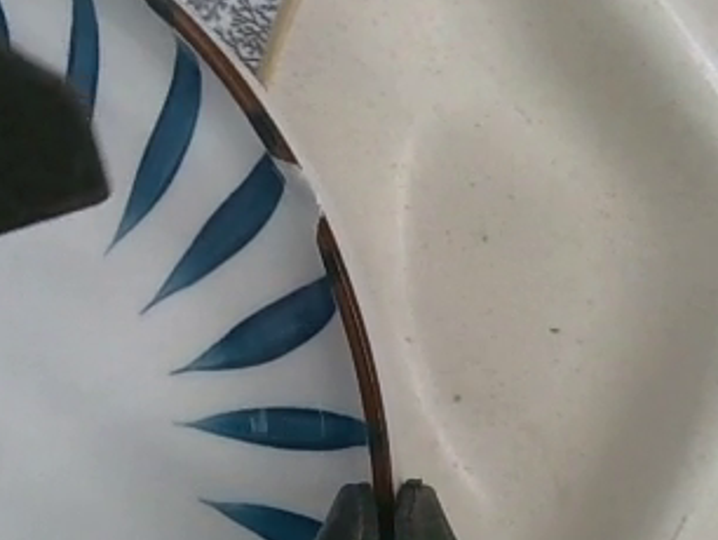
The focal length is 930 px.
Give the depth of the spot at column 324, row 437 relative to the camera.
15 cm
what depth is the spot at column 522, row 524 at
19 cm
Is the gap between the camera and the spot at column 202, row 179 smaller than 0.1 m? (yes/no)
No
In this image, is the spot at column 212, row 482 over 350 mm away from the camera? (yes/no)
No
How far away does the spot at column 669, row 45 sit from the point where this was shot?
16 cm
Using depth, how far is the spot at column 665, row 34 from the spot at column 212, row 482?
11 cm
